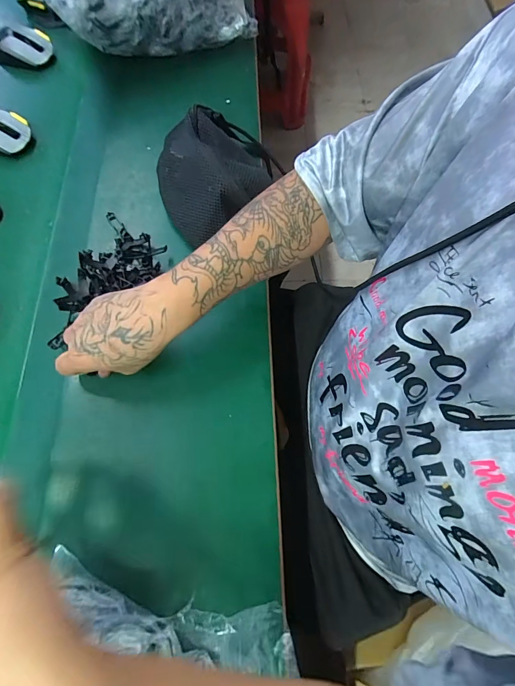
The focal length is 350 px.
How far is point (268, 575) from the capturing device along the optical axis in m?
0.38

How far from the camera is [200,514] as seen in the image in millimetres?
397

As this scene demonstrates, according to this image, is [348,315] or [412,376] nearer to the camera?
[412,376]

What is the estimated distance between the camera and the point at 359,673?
60.5 cm

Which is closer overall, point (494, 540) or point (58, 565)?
point (494, 540)

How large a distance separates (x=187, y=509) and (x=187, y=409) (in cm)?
10.9

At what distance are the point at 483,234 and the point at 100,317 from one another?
0.32m

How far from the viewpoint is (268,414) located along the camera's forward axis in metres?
0.43

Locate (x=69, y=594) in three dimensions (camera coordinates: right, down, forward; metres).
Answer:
(-0.165, 0.220, 0.316)

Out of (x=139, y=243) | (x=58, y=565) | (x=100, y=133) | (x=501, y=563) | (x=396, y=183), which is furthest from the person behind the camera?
(x=100, y=133)

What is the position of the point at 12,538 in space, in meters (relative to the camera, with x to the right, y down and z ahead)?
(-0.154, 0.122, 0.225)

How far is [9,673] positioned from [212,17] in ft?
2.66

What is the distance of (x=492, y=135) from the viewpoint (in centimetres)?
21.6

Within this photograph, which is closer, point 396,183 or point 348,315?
point 396,183

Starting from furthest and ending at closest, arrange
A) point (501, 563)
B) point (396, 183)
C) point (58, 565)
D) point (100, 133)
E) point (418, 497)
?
1. point (100, 133)
2. point (58, 565)
3. point (396, 183)
4. point (418, 497)
5. point (501, 563)

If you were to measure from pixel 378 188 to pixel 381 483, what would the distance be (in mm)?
265

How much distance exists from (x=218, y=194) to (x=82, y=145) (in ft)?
0.87

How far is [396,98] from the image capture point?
0.31 m

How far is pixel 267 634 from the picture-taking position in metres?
0.35

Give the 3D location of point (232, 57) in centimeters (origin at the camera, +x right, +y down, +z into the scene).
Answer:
(-4.6, -52.8, 63.4)

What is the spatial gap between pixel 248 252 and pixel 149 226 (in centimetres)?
20.7

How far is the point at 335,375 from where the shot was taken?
15.76 inches

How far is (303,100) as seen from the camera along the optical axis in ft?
4.67
